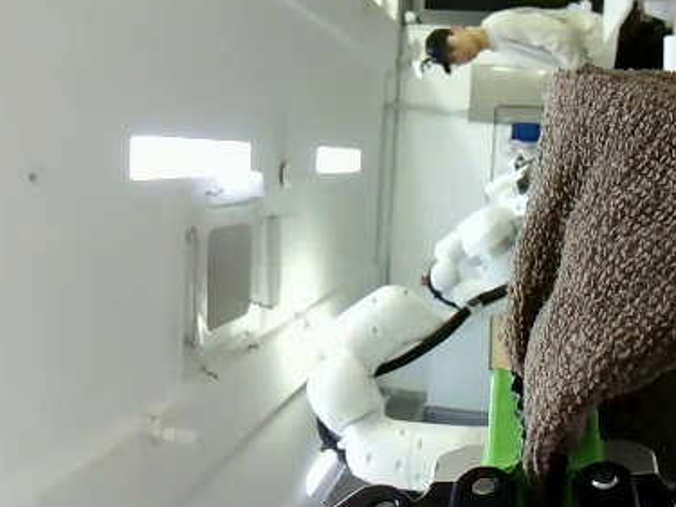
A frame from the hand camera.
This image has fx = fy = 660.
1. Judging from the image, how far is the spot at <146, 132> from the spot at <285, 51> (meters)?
Somewhere around 1.453 meters.
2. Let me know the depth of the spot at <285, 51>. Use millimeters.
The depth is 3818 millimeters.
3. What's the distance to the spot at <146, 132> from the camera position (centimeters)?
Its depth is about 264.3 centimeters.
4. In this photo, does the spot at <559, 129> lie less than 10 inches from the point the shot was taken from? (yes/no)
yes
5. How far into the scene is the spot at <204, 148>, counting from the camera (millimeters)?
The depth is 3080 millimeters.
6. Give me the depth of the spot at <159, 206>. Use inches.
About 109.1 inches.
